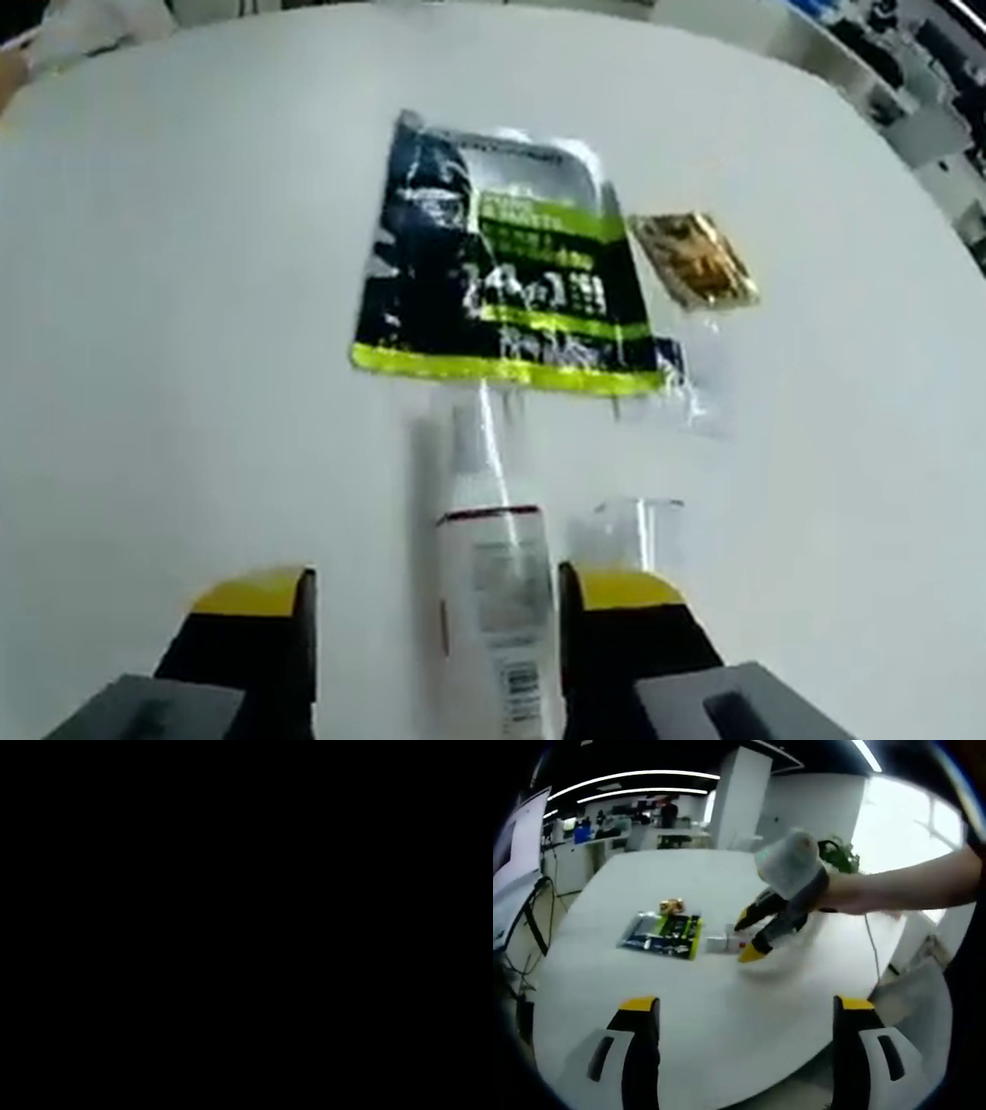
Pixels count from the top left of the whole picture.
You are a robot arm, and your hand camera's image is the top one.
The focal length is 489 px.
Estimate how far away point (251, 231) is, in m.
0.198
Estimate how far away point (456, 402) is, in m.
0.171
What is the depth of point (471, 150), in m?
0.239
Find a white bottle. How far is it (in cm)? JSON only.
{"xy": [494, 642], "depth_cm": 10.8}
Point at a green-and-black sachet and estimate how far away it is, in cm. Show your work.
Location: (498, 250)
Edges: (376, 240), (640, 287)
Size in pixels = sqrt((640 - 376)^2 + (287 - 240)^2) = 268 px
Physical size ≈ 11.8 cm
Depth = focal length * physical size / size in pixels = 489 * 11.8 / 268 = 21.5 cm
